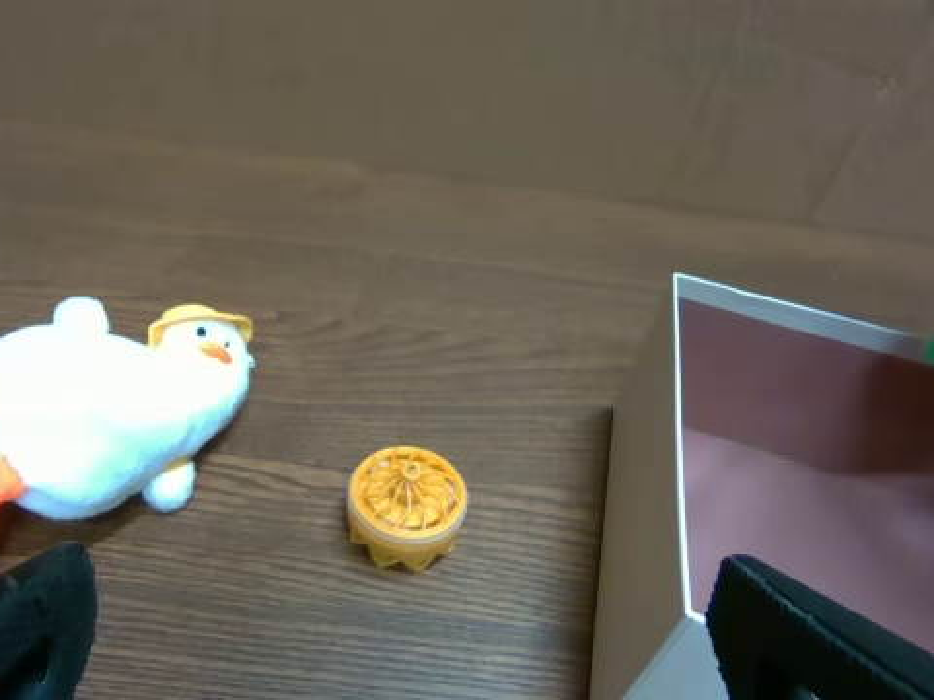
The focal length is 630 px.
1. Estimate the left/right move needed to align the gripper with the duck at [78, 417]. Answer in cm.
left: 12.2
2. Which is more near to the fingers, the box at [808, 457] or the small yellow round toy at [407, 487]?
small yellow round toy
3. How much farther forward along the approach axis is the duck at [78, 417] than the fingertips? Answer in cm. Number only.
12.9
